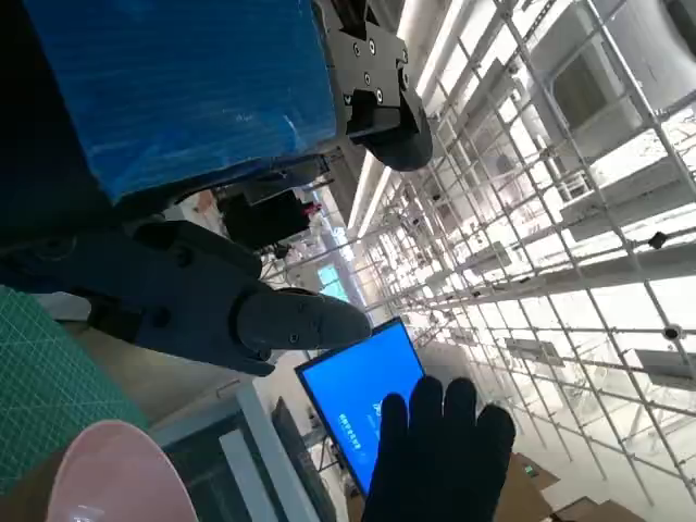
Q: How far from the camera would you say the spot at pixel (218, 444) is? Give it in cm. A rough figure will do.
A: 106
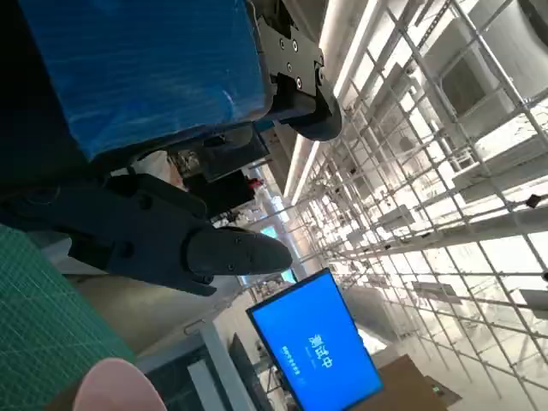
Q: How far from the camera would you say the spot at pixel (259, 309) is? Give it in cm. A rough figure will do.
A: 110
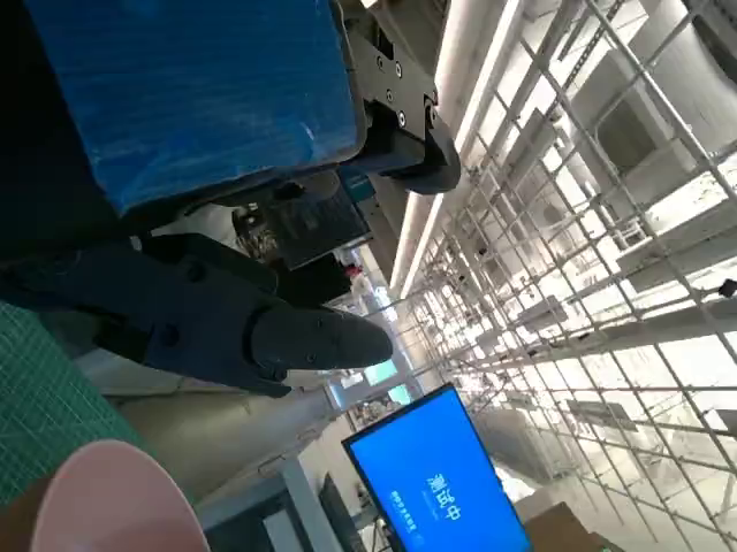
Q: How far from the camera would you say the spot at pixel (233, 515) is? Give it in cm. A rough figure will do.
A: 106
